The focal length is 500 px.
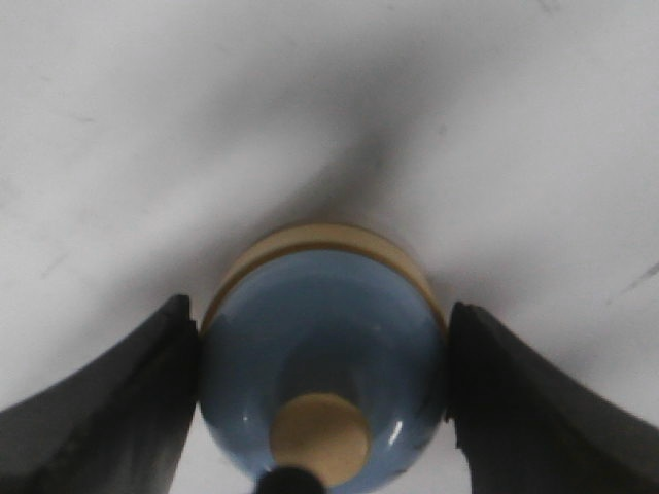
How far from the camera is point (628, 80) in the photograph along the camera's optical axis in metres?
0.137

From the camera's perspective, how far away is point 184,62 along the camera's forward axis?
13.4cm

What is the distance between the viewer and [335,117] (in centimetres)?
13.7

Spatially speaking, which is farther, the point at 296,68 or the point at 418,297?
the point at 296,68

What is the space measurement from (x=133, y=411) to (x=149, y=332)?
0.019m

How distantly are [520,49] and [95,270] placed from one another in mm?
130

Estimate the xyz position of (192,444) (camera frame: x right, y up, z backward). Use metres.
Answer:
(-0.040, -0.063, -0.146)

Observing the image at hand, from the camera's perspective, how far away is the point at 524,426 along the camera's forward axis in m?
0.081

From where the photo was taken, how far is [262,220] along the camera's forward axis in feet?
0.456

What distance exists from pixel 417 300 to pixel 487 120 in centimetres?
5.8

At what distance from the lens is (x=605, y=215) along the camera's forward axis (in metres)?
0.141

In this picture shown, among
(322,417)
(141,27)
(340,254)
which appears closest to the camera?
(322,417)

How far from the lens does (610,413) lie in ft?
0.245

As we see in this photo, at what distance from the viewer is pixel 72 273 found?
14.0cm

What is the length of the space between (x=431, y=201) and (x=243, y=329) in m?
0.066

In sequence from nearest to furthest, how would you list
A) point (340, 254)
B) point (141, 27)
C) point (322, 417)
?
point (322, 417) → point (340, 254) → point (141, 27)

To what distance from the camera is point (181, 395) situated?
100 millimetres

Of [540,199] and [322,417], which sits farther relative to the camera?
[540,199]

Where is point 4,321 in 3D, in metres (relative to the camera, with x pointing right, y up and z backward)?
(-0.090, -0.027, -0.141)

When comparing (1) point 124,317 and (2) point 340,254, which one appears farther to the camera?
(1) point 124,317

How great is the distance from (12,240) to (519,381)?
5.16 inches

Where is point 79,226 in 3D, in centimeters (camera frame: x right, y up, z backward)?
(-6.8, -0.1, -13.8)

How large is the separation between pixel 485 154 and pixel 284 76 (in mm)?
58
